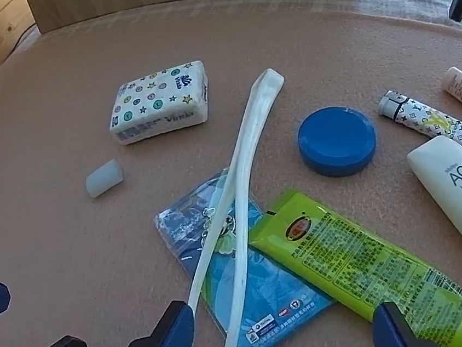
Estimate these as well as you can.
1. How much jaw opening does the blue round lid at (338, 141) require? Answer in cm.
That'd be about 5.0 centimetres.
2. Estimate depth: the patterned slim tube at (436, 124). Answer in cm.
About 20.4 centimetres.
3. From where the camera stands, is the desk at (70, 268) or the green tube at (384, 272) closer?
The green tube is nearer the lens.
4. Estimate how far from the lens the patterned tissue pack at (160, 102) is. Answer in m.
Roughly 0.226 metres from the viewpoint.
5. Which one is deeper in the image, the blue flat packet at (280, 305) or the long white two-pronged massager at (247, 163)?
The long white two-pronged massager lies farther out.
